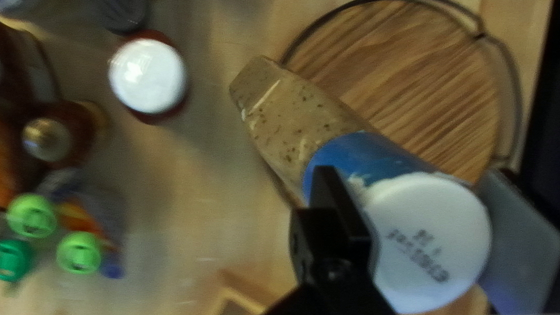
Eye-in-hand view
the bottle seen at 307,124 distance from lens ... 21.6 cm
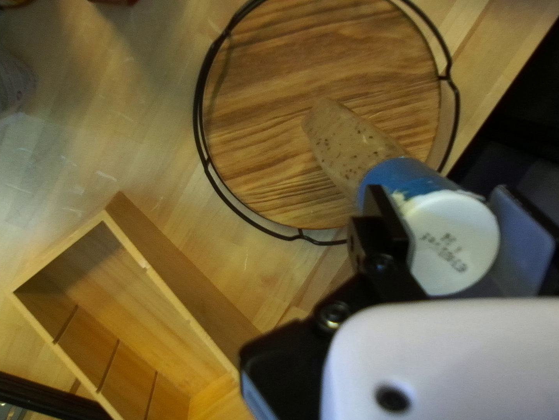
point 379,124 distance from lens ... 39.2 cm
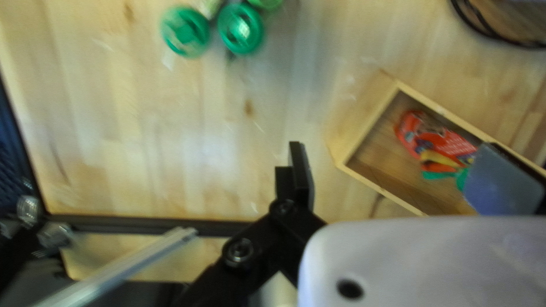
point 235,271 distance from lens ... 9.8 cm
